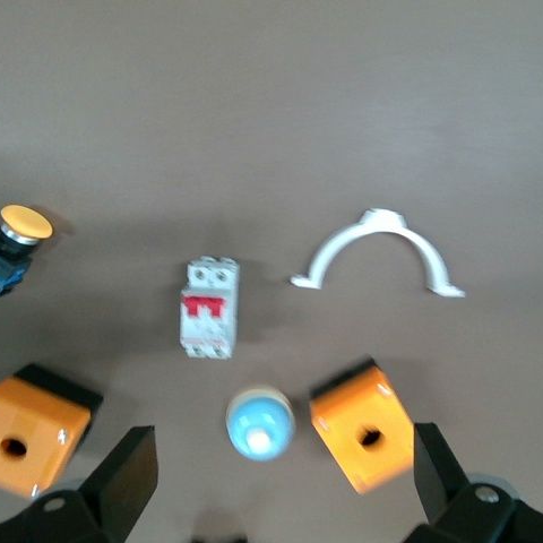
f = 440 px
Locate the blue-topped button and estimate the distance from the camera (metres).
(261,425), 0.391 meters
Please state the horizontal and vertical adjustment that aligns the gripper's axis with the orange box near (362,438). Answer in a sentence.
Getting the TCP in line with the orange box near (362,438) takes 0.055 meters right and 0.107 meters down.
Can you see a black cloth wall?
nope
